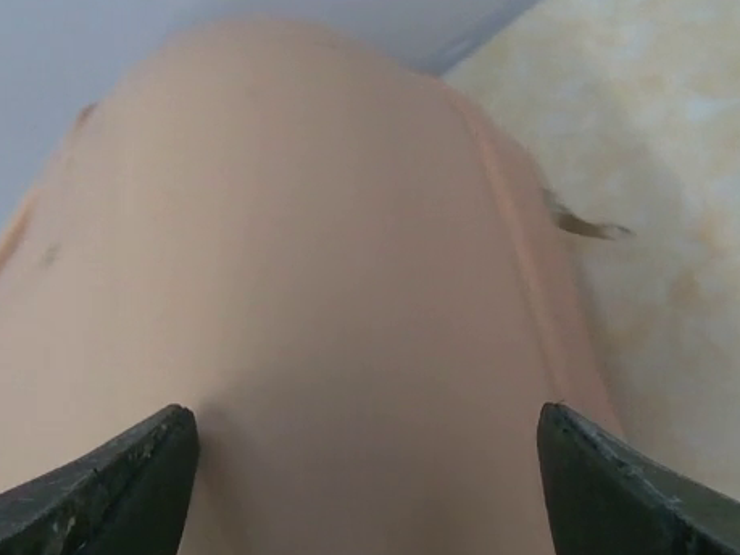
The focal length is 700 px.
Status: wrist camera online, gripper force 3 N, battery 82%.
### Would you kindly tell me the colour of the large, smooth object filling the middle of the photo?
It is a pinkish beige.

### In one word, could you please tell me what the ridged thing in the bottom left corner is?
Finger

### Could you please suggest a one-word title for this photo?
Close-up

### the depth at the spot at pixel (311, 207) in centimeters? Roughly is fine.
18 centimetres

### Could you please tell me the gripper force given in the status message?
The gripper force is 3 N.

